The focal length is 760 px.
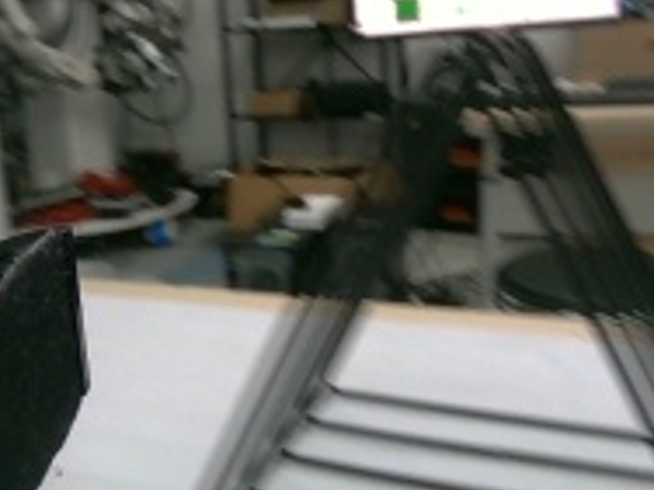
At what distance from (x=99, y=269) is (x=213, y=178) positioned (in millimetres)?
833

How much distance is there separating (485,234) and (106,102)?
1.942 meters

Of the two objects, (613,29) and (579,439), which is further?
(613,29)

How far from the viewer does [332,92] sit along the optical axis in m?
3.168

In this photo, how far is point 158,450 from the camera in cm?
35.0

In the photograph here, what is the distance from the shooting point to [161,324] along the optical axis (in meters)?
0.495

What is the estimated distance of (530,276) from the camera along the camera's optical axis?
4.057 feet

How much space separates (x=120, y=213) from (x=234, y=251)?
4.373 ft

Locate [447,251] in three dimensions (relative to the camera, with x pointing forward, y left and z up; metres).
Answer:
(2.735, -0.429, -0.024)

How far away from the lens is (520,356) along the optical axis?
43.2 cm

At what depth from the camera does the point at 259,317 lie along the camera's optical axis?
50.2 centimetres

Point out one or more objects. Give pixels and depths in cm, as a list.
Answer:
- rack (474, 342): 45.1 cm

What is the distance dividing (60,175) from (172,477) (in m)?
2.830

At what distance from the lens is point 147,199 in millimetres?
3086

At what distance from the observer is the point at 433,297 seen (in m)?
2.261

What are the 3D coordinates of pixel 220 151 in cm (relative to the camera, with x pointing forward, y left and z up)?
(355.0, 50.2, 44.4)

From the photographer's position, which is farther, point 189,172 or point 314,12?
point 189,172

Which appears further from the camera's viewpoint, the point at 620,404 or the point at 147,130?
the point at 147,130
